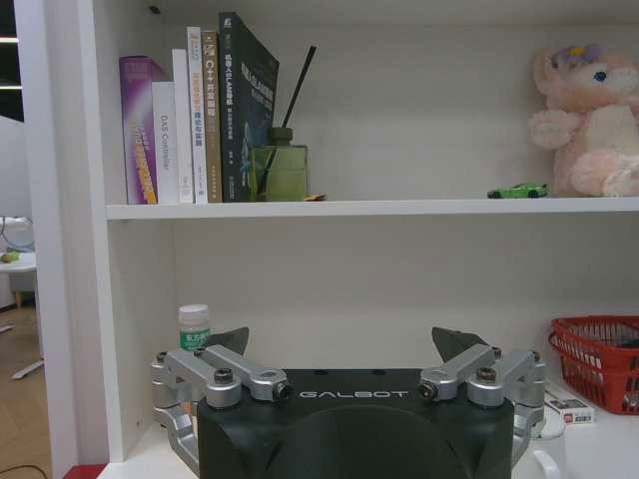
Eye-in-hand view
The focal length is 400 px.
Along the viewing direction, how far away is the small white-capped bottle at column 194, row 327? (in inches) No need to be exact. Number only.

21

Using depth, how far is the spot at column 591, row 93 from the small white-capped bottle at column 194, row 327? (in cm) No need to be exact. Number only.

71

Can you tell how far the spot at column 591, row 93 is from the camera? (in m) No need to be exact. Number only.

0.63

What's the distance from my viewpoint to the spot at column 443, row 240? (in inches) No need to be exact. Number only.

29

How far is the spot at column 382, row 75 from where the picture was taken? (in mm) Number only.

711

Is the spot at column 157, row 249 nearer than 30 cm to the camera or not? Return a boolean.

false

